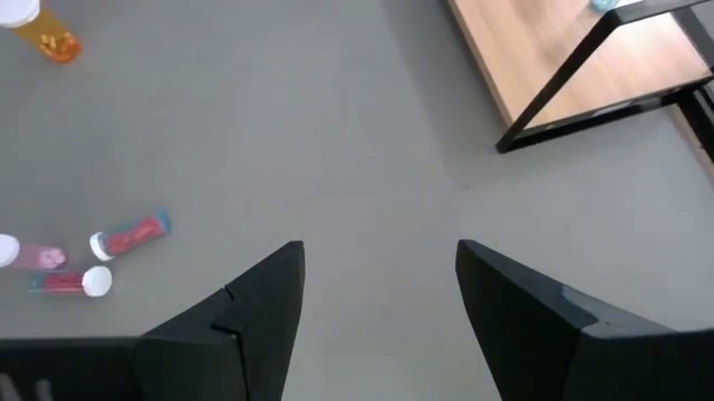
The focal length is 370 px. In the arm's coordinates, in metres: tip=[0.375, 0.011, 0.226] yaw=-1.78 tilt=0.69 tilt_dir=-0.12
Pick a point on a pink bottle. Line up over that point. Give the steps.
Pink bottle: at (23, 255)
Where the gripper would land: (386, 302)
Error right in the picture ≈ -0.304 m
Error up in the picture ≈ 0.035 m
Picture right, in the arm's axes = (cos(yaw), sin(yaw)) = (cos(-1.78), sin(-1.78)) = (-0.208, -0.978)
Picture up, in the arm's axes = (-sin(yaw), cos(yaw)) = (0.978, -0.208)
Move = error right × picture right + error up × picture up = -0.304 × (-0.208, -0.978) + 0.035 × (0.978, -0.208) = (0.097, 0.290) m
Goal = tip + move = (0.375, 0.011) + (0.097, 0.290) = (0.472, 0.301) m
Distance to move = √(0.097² + 0.290²) = 0.306 m
Lined up already (within 0.02 m)? 0.306 ≥ 0.02, so no
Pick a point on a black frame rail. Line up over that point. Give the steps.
Black frame rail: at (519, 137)
Where the gripper would land: (386, 302)
Error right in the picture ≈ 0.128 m
Error up in the picture ≈ 0.148 m
Picture right, in the arm's axes = (cos(yaw), sin(yaw)) = (cos(-1.78), sin(-1.78)) = (-0.208, -0.978)
Picture up, in the arm's axes = (-sin(yaw), cos(yaw)) = (0.978, -0.208)
Move = error right × picture right + error up × picture up = 0.128 × (-0.208, -0.978) + 0.148 × (0.978, -0.208) = (0.118, -0.156) m
Goal = tip + move = (0.375, 0.011) + (0.118, -0.156) = (0.493, -0.145) m
Distance to move = √(0.118² + (-0.156)²) = 0.196 m
Lined up already (within 0.02 m)? 0.196 ≥ 0.02, so no
